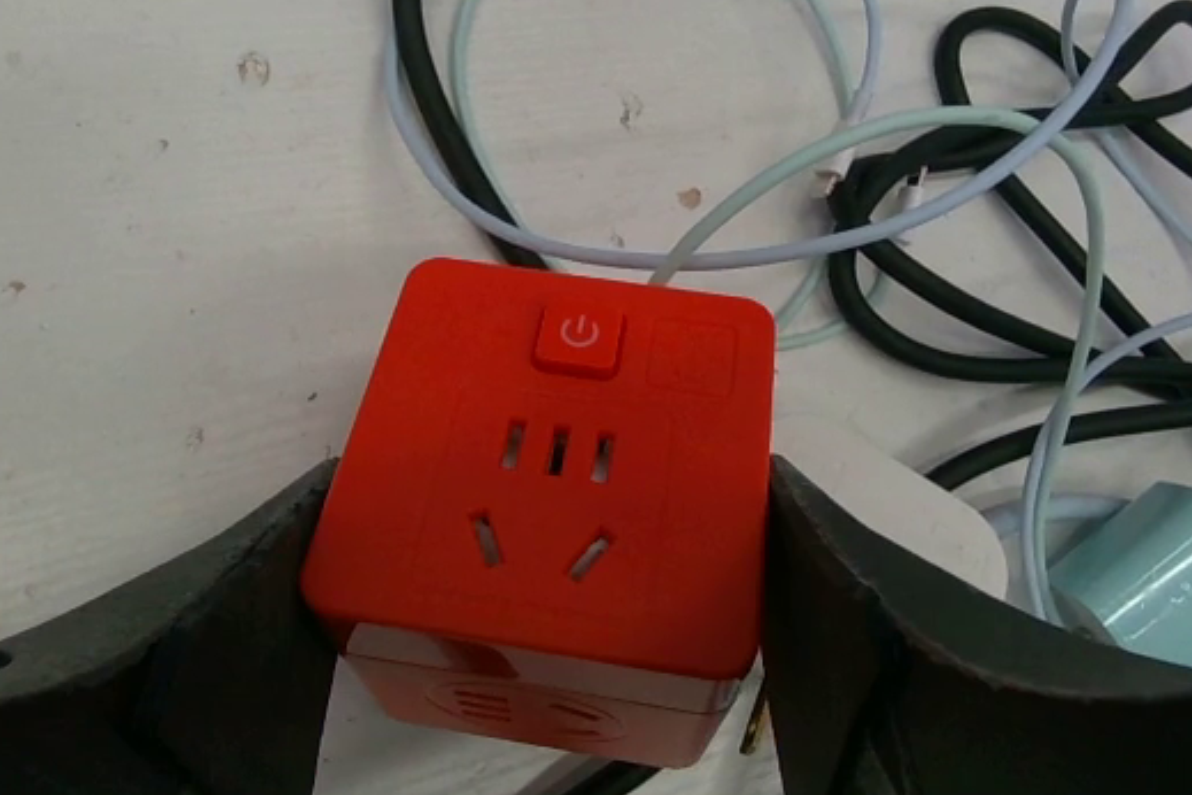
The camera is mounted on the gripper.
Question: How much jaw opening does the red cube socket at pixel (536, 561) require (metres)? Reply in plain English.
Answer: The real-world width of the red cube socket at pixel (536, 561) is close to 0.056 metres.

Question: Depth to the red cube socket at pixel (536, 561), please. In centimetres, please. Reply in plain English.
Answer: The z-distance from the camera to the red cube socket at pixel (536, 561) is 11.1 centimetres.

